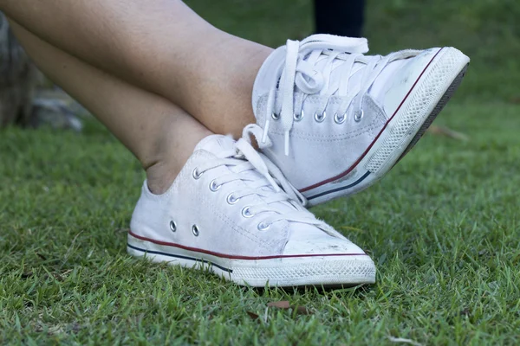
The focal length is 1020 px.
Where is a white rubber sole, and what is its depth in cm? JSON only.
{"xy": [264, 266], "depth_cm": 98.9}
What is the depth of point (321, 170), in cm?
107.3
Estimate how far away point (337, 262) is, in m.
0.961
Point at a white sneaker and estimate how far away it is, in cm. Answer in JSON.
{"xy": [242, 223], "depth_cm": 102.6}
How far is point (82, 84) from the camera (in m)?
1.194
